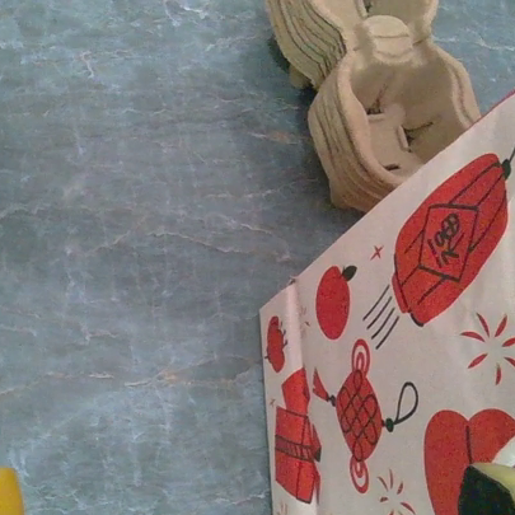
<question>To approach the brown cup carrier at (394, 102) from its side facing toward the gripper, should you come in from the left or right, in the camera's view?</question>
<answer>Left</answer>
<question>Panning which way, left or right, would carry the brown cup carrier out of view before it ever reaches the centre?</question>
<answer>Left</answer>
